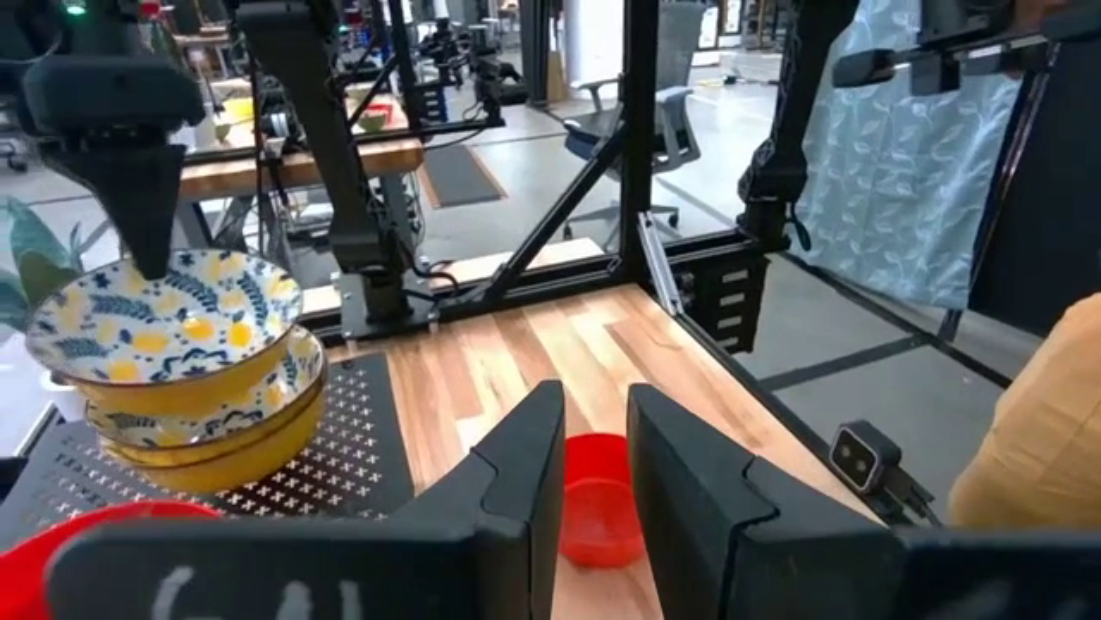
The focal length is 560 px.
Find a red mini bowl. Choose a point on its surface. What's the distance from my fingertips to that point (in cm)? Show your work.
Where the fingertips would meet: at (605, 412), depth ≈ 11.0 cm
Red mini bowl: at (602, 543), depth ≈ 43.1 cm
Ahead = object depth - fingertip depth = 43.1 - 11.0 = 32.1 cm
Right of the fingertips ≈ 2.8 cm
Down from the fingertips ≈ 15.8 cm
Total distance = sqrt(ahead^2 + right^2 + down^2) = sqrt(32.1^2 + 2.8^2 + 15.8^2) = 35.9 cm
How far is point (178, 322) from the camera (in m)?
0.336
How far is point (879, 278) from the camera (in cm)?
225.2
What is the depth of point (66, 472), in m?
0.351
